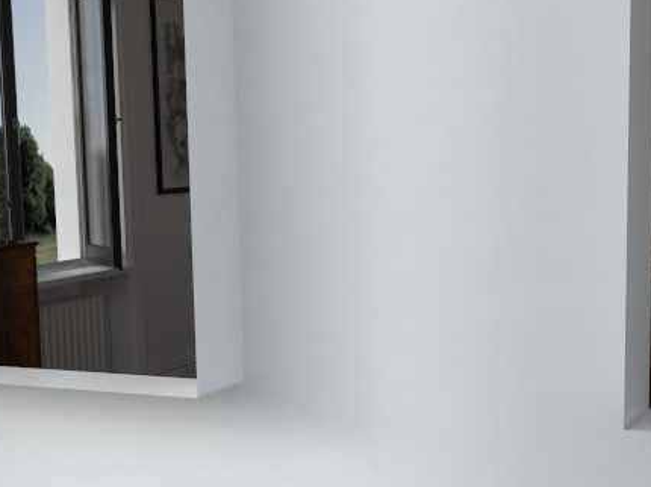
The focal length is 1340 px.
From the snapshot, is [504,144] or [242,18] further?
[242,18]

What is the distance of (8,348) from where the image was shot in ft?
20.7

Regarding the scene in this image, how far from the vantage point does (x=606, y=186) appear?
381cm

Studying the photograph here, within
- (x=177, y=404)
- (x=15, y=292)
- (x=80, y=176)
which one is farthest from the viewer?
(x=80, y=176)

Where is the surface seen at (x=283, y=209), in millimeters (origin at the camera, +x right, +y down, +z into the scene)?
(-132, -106, 4235)

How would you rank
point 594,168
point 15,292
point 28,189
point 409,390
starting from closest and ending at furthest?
point 594,168 → point 409,390 → point 15,292 → point 28,189

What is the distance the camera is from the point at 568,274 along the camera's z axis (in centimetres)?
387

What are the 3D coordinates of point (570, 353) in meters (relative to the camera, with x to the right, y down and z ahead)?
(0.69, 0.31, 3.89)

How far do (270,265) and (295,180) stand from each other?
0.93 feet

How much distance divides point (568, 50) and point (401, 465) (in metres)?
1.31

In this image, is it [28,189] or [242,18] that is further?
[28,189]

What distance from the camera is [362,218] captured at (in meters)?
4.12

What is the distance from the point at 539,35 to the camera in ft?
12.7

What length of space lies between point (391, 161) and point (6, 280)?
9.33 ft

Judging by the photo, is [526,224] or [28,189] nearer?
[526,224]

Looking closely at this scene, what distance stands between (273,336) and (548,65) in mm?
1186

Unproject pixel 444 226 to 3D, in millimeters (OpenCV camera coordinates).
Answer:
(346, -48, 4016)

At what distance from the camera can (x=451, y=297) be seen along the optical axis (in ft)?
13.2

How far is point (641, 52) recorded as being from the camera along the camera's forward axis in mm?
3581

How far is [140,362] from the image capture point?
8.59 m

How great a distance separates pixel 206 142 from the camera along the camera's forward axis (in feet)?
13.5

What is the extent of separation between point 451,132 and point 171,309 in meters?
5.24

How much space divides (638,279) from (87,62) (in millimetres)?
5276
